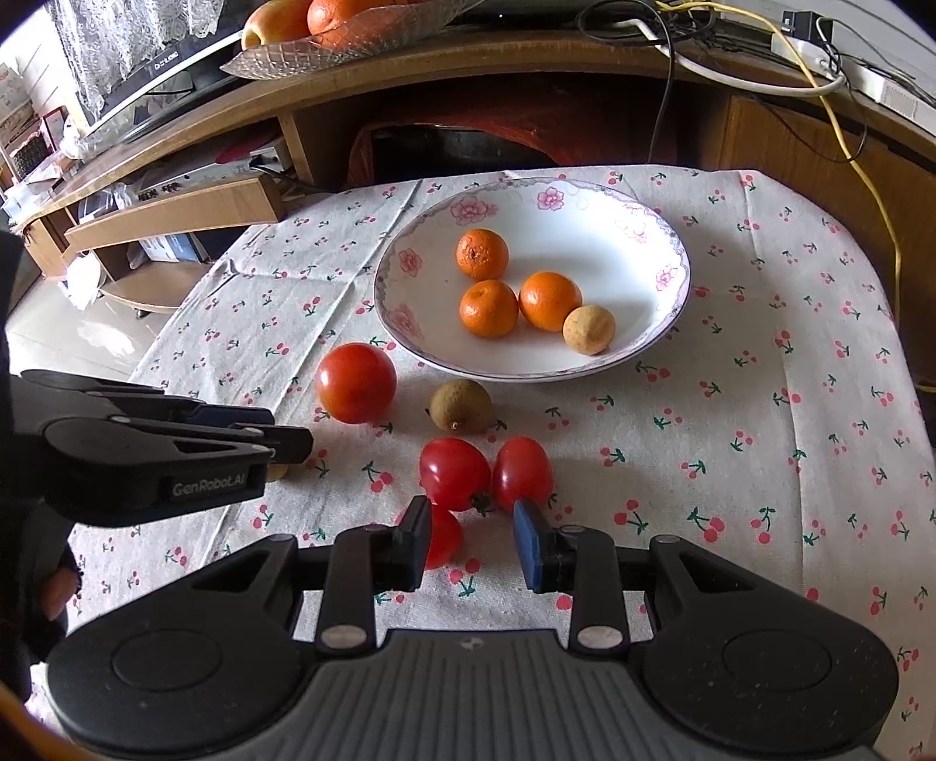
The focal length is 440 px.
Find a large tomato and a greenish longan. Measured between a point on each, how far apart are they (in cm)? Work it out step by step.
Large tomato: at (355, 390), depth: about 20.8 cm
Greenish longan: at (460, 406), depth: about 20.3 cm
Offset across the image: about 5.2 cm
Depth offset = 20.8 - 20.3 = 0.5 cm
Total distance = sqrt(offset across the image^2 + depth offset^2) = sqrt(5.2^2 + 0.5^2) = 5.2 cm
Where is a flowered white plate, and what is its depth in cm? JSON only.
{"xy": [384, 287], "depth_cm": 24.7}
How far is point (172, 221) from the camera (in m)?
0.435
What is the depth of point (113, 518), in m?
0.085
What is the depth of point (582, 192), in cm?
27.4
